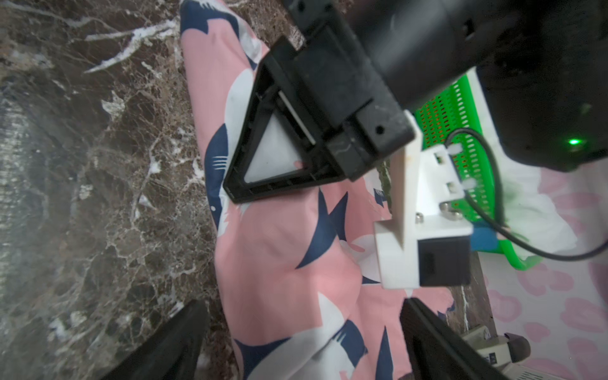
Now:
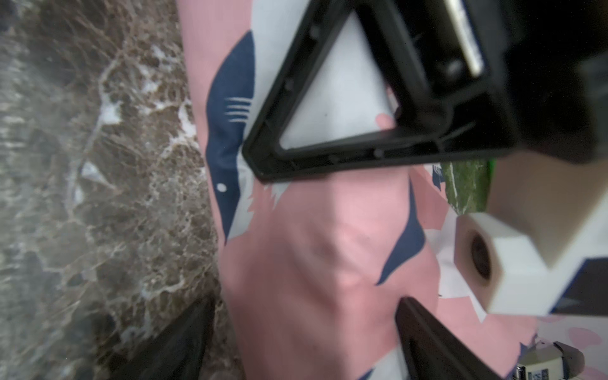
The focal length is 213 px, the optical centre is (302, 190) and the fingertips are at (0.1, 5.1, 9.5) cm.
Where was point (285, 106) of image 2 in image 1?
[242, 159]
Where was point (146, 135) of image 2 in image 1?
[174, 178]
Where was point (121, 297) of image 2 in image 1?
[158, 275]
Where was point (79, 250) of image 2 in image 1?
[136, 246]
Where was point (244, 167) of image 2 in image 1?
[223, 195]
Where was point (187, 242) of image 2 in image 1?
[197, 242]
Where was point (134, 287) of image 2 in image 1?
[166, 270]
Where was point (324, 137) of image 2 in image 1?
[267, 175]
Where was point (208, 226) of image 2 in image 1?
[210, 232]
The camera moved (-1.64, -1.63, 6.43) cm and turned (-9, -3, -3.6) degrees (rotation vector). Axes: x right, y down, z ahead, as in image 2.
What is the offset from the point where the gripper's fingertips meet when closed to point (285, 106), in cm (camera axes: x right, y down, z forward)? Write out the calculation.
In image 1: (242, 159)
Lens distortion: small, but non-square pixels can throw off triangulation
Depth by eye ~ 7.7 cm
Right of the camera ~ -0.6 cm
Down from the camera ~ -2.8 cm
Offset = (right, down, depth) - fingertips = (-0.6, -2.8, 7.7) - (0.1, 5.1, 9.5) = (-0.7, -7.9, -1.8) cm
Between the fingers? no
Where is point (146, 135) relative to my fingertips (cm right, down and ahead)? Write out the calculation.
In image 1: (174, 178)
Lens distortion: small
With the camera's turn undone = (174, 178) rotated by (9, 3, 3.6) degrees = (188, 137)
Disparity in x = 188 - 146 = 42 px
Pixels from centre = 188 - 302 = -114 px
Depth = (focal length * move right - pixels from centre * move ahead) / disparity = (213 * (-1.64) - (-114) * 6.43) / 42 = (-349.32 - (-733.02)) / 42 = 383.7 / 42 = 9.1 cm
Right of the camera ~ -6.7 cm
Down from the camera ~ -2.2 cm
Offset = (right, down, depth) - fingertips = (-6.7, -2.2, 9.1) - (0.1, 5.1, 9.5) = (-6.8, -7.3, -0.4) cm
Between the fingers? no
